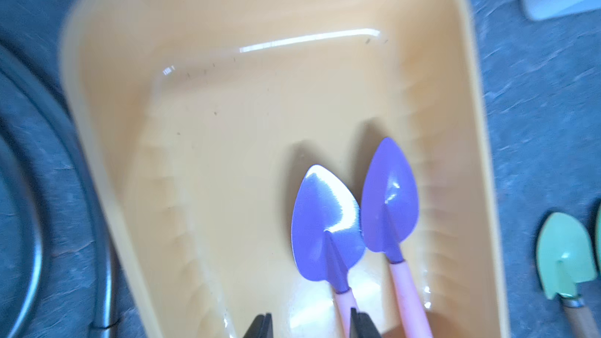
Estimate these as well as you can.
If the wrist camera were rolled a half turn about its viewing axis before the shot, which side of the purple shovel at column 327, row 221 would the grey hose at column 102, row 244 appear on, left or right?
right
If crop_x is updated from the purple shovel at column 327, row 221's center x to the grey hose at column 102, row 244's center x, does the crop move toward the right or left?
left
